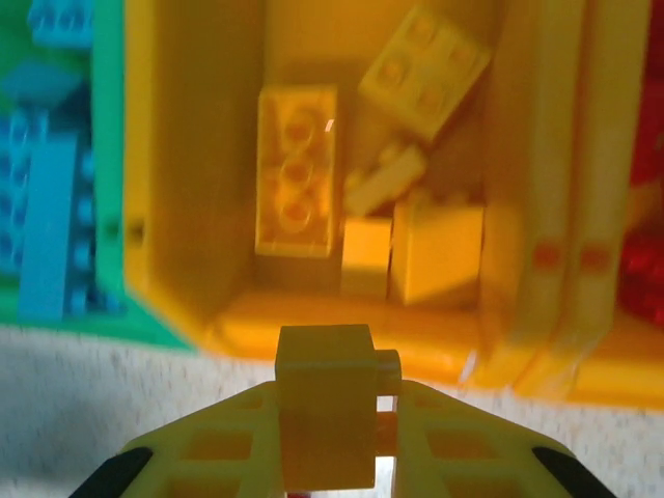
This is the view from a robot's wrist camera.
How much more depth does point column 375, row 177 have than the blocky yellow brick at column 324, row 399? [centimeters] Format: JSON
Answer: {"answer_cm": 7.1}
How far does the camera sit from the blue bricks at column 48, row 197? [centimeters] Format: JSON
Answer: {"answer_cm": 13.9}
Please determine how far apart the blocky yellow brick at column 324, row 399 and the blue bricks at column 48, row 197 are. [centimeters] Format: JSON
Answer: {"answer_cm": 12.3}
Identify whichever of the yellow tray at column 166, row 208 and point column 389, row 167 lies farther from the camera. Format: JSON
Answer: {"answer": "point column 389, row 167"}
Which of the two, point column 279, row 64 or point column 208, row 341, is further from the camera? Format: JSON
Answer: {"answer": "point column 279, row 64"}
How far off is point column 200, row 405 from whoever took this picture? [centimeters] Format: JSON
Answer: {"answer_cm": 21.3}
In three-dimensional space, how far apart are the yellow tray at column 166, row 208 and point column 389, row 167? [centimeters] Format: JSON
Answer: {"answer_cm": 7.9}
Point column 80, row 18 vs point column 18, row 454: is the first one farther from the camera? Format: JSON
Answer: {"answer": false}
